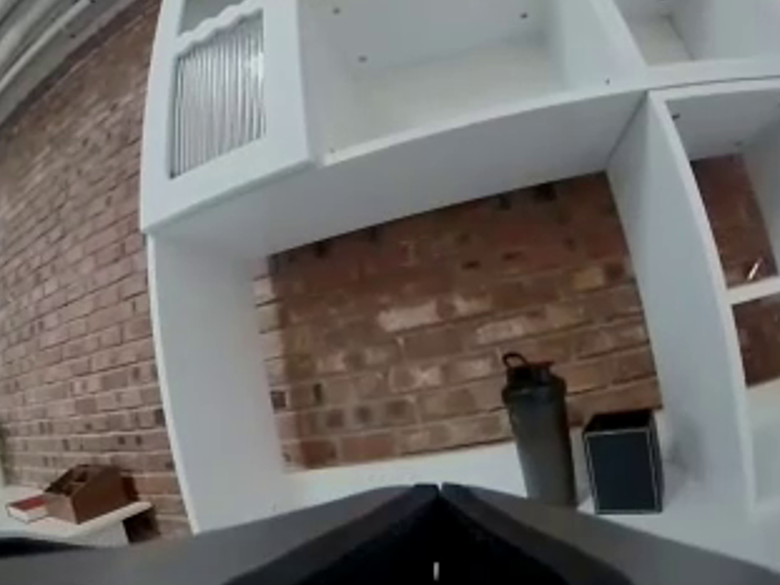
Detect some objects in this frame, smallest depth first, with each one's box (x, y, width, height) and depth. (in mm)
black box: [582, 409, 83, 106]; 415 mm
dark shaker bottle: [502, 352, 75, 155]; 474 mm

